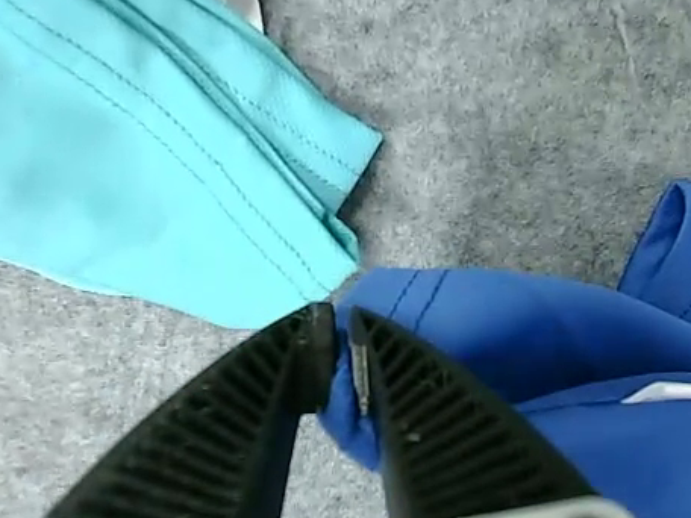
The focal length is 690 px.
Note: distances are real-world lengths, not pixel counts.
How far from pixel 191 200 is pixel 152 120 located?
2.3 cm

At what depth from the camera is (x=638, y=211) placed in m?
0.195

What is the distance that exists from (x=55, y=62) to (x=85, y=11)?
0.045 feet

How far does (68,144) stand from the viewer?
167 mm

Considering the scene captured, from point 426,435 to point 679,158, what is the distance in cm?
13.4

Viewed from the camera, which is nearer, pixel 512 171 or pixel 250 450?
pixel 250 450

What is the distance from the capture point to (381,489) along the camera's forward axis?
232 millimetres

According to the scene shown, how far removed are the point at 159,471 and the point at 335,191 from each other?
10.8cm

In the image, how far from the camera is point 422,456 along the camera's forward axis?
9.3cm

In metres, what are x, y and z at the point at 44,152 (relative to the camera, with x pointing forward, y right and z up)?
(0.166, -0.072, 0.026)

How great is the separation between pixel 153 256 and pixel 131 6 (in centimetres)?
6.5

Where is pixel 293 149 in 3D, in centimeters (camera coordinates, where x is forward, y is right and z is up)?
(18.0, -1.4, 2.9)

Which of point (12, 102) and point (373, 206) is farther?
point (373, 206)

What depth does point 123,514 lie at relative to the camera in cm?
8.3

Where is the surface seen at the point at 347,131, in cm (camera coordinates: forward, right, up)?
(18.1, 0.1, 3.4)

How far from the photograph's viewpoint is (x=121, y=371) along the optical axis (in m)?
0.220

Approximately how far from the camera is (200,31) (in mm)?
163

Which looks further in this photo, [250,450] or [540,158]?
[540,158]

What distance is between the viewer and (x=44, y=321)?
0.214 metres

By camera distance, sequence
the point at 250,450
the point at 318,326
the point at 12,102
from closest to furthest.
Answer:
the point at 250,450 → the point at 318,326 → the point at 12,102

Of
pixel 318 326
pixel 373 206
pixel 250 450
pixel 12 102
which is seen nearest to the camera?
pixel 250 450

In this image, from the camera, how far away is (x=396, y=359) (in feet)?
0.374

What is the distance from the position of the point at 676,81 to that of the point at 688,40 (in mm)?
11
